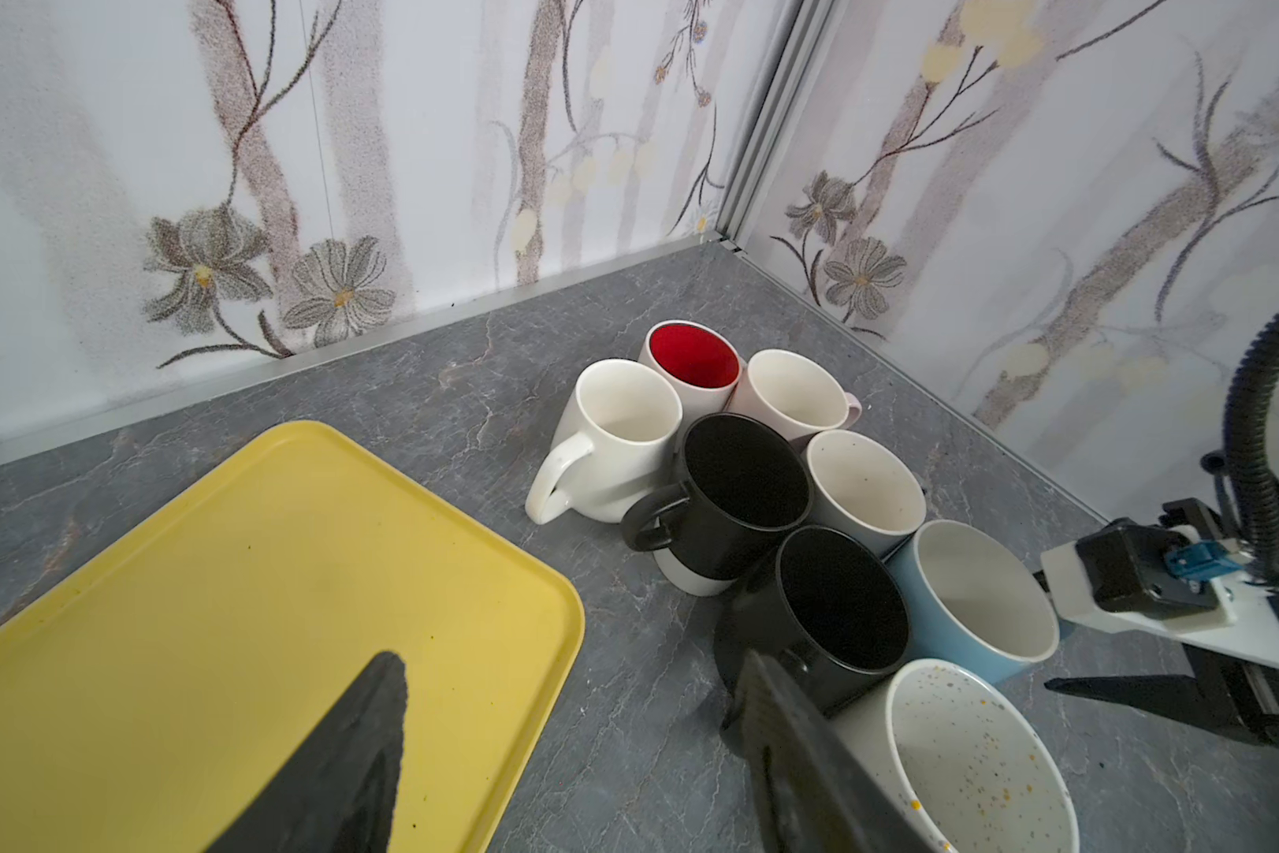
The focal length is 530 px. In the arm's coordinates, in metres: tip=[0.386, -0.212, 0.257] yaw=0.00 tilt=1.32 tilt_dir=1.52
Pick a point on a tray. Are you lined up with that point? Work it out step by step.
Tray: at (172, 604)
Spot straight below the gripper: below the image
Gap right in the image ≈ -0.192 m
Gap up in the image ≈ 0.114 m
Image right, in the arm's axes = (cos(yaw), sin(yaw)) = (cos(0.00), sin(0.00)) = (1.000, 0.000)
Image up, in the arm's axes = (-sin(yaw), cos(yaw)) = (0.000, 1.000)
Move = gap right * image right + gap up * image up = -0.192 * (1.000, 0.000) + 0.114 * (0.000, 1.000) = (-0.192, 0.114) m
Target = tip + move = (0.386, -0.212) + (-0.192, 0.114) = (0.194, -0.098) m
Distance to move = sqrt((-0.192)^2 + 0.114^2) = 0.223 m
Lined up (within 0.02 m)? 0.223 >= 0.02, so no
